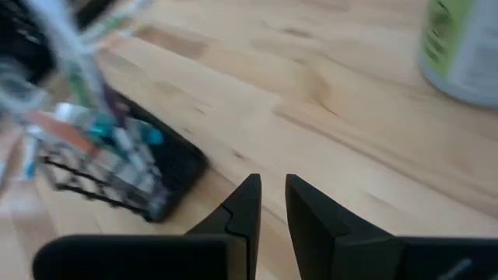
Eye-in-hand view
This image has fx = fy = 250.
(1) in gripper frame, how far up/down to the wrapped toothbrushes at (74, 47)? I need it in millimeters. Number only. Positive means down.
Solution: -56
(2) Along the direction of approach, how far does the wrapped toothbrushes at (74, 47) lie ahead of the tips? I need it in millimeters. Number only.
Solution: 77
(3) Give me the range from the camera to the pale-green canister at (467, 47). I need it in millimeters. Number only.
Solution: 154
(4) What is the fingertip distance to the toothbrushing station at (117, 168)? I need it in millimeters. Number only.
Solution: 142
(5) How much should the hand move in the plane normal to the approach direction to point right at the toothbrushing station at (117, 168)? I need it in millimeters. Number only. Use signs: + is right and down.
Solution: [-113, +33]
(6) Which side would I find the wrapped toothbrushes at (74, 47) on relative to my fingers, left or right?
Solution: left
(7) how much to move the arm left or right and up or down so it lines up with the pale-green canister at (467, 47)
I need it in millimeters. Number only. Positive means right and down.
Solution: [+124, -56]
